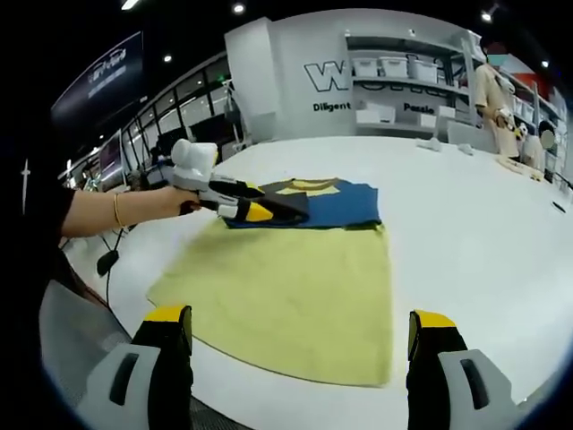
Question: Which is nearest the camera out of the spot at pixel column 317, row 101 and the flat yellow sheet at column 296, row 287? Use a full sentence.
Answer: From the camera's viewpoint, the closer of the spot at pixel column 317, row 101 and the flat yellow sheet at column 296, row 287 is the flat yellow sheet at column 296, row 287.

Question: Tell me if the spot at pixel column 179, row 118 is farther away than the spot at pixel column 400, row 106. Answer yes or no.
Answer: yes

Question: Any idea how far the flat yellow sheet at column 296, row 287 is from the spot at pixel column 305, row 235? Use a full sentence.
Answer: The vector from the flat yellow sheet at column 296, row 287 to the spot at pixel column 305, row 235 has a length of 10.5 cm.

